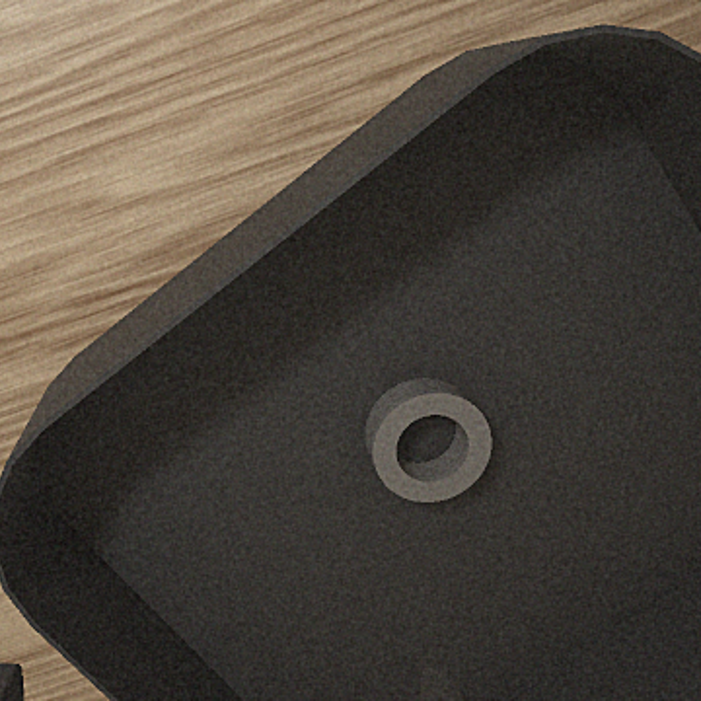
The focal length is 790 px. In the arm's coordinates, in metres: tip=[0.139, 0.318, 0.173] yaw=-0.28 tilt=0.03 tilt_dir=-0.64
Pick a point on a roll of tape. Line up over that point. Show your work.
Roll of tape: pixel (442, 468)
Spot straight below the gripper: (214, 367)
Offset right in the picture ≈ 0.104 m
Offset up in the picture ≈ -0.044 m
Picture right, in the arm's axes = (cos(yaw), sin(yaw)) = (cos(-0.28), sin(-0.28)) = (0.961, -0.276)
Picture up, in the arm's axes = (-sin(yaw), cos(yaw)) = (0.276, 0.961)
Move = offset right × picture right + offset up × picture up = 0.104 × (0.961, -0.276) + (-0.044) × (0.276, 0.961) = (0.088, -0.071) m
New position = tip + move = (0.139, 0.318) + (0.088, -0.071) = (0.227, 0.247) m
Distance to move = √(0.088² + (-0.071)²) = 0.113 m
Lined up before moving (within 0.02 m)? 0.113 ≥ 0.02, so no
